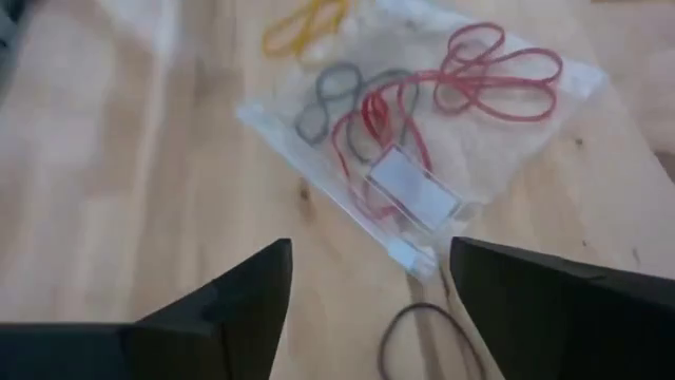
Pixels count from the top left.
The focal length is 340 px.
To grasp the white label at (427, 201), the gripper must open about 2cm.
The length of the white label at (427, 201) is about 5cm.
